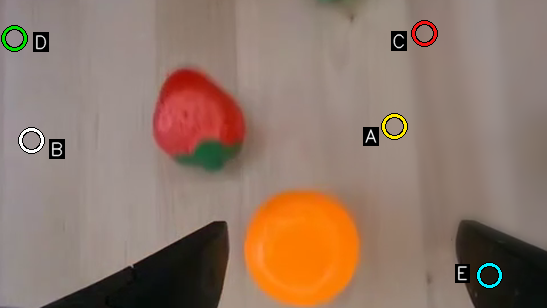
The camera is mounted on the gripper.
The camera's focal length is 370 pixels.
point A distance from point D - 22.8 centimetres
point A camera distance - 19.5 centimetres
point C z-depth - 19.9 centimetres
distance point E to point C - 15.8 centimetres
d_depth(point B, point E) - 14.7 centimetres
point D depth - 23.4 centimetres
